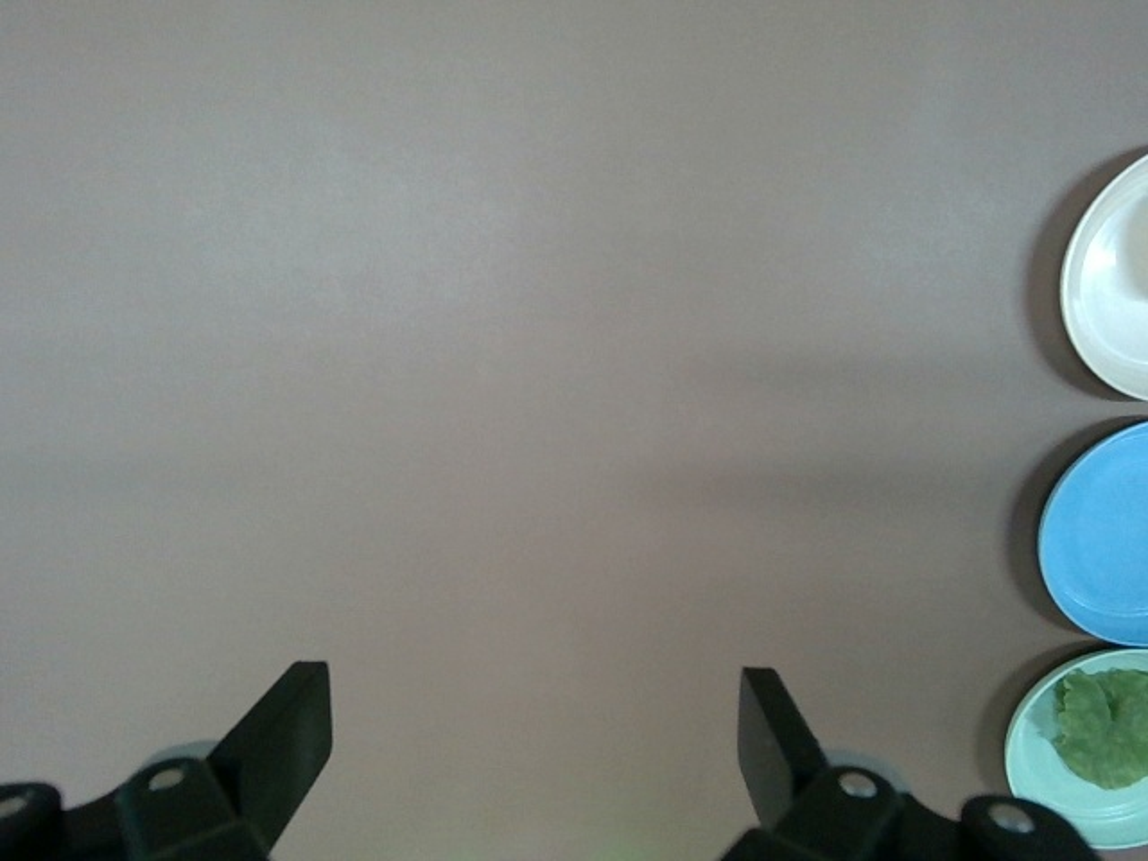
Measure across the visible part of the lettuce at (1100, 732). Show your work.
True span ≈ 10.2 cm
Opposite edges: (1100, 673), (1100, 786)
Span in the image = 786 - 673 = 113 px
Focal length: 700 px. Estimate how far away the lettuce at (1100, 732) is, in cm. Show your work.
Depth = focal length * true span / span in the image = 700 * 10.2 / 113 = 63.2 cm
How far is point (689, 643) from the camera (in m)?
0.619
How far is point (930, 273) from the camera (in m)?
0.549
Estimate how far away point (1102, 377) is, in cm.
54.1
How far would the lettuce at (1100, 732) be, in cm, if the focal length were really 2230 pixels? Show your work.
Depth = focal length * true span / span in the image = 2230 * 10.2 / 113 = 201.3 cm
